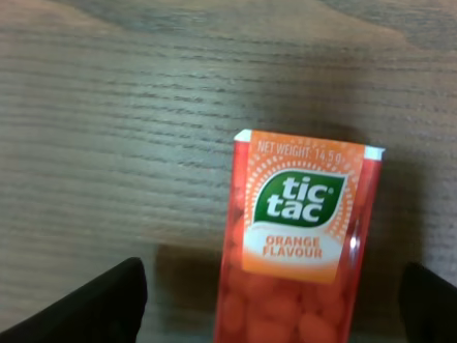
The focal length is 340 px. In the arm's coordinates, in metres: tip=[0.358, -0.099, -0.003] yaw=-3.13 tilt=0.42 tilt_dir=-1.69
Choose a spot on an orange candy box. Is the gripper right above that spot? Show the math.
Orange candy box: pixel (299, 230)
Going straight down, the gripper lands at: (266, 282)
Offset right in the picture: about 0.007 m
Offset up in the picture: about 0.019 m
Picture right, in the arm's axes = (cos(yaw), sin(yaw)) = (cos(-3.13), sin(-3.13)) = (-1.000, -0.012)
Picture up, in the arm's axes = (-sin(yaw), cos(yaw)) = (0.012, -1.000)
Move = offset right * picture right + offset up * picture up = 0.007 * (-1.000, -0.012) + 0.019 * (0.012, -1.000) = (-0.007, -0.019) m
New position = tip + move = (0.358, -0.099) + (-0.007, -0.019) = (0.351, -0.118) m
Distance to move = sqrt((-0.007)^2 + (-0.019)^2) = 0.02025 m
Lined up (within 0.02 m)? 0.02025 >= 0.02, so no
